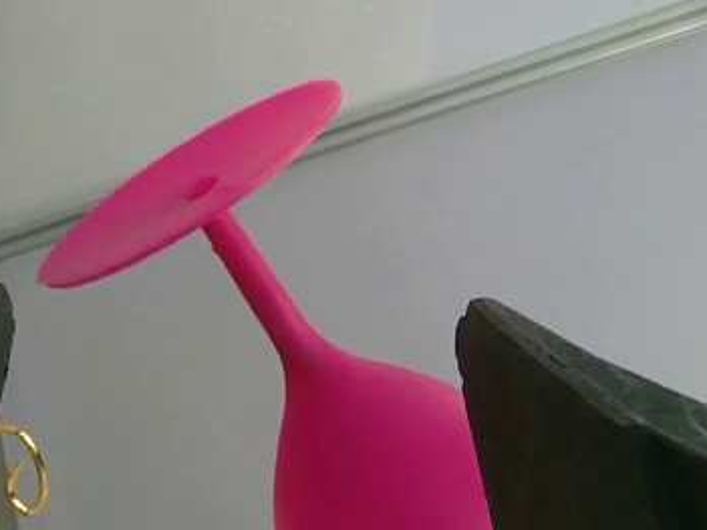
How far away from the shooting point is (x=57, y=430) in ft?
3.02

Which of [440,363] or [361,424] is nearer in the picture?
[361,424]

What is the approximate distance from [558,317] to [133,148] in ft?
1.61

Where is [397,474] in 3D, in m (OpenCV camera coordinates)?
(0.009, 0.045, 0.178)

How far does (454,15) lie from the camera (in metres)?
0.74

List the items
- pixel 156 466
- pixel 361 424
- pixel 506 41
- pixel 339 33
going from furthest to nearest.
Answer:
1. pixel 156 466
2. pixel 506 41
3. pixel 339 33
4. pixel 361 424

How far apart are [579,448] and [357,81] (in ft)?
2.46

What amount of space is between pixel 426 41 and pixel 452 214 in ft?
0.71

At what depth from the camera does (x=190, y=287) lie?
36.56 inches

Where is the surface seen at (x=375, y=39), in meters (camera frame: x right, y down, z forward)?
(0.020, -0.211, 0.735)

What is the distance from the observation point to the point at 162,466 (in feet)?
2.97

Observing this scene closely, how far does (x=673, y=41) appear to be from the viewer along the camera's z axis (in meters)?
0.92

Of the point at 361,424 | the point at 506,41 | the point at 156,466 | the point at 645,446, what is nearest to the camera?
the point at 645,446

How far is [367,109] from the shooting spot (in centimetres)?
90.5

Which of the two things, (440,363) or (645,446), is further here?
(440,363)

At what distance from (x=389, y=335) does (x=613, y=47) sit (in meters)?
0.41

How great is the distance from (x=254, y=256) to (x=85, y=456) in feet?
2.69

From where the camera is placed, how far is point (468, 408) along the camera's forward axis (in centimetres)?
14.7

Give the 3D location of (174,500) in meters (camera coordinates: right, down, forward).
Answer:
(-0.206, 0.270, 0.901)

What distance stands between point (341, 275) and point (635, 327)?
31.7cm

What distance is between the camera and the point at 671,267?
2.932 ft

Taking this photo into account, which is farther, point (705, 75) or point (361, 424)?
point (705, 75)

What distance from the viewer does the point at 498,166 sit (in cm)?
91.9
